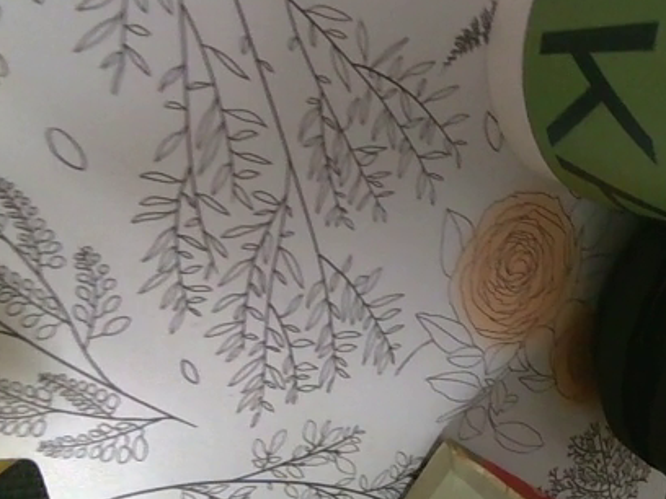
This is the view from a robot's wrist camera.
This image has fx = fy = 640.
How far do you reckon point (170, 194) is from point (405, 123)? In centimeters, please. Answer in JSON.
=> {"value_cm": 5.1}
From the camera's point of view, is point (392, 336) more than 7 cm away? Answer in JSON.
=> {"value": true}
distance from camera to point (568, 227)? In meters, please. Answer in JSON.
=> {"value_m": 0.163}
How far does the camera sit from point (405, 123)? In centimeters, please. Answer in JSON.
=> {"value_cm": 13.4}
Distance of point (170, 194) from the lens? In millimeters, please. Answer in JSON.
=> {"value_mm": 115}
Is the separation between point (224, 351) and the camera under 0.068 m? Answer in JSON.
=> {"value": false}
